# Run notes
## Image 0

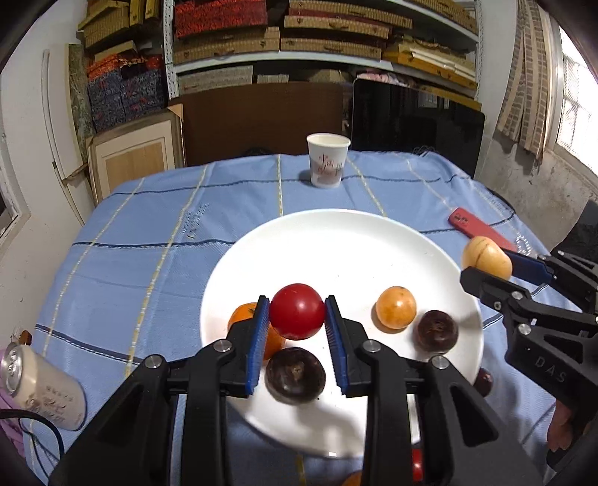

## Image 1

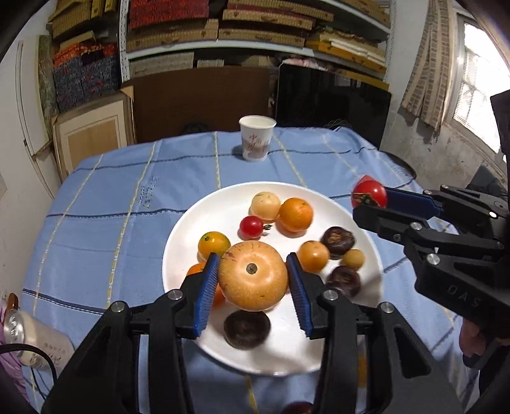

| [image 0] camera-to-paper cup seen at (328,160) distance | 34 cm |
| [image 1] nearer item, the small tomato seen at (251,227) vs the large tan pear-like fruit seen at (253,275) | The large tan pear-like fruit |
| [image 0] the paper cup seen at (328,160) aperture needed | 6 cm |
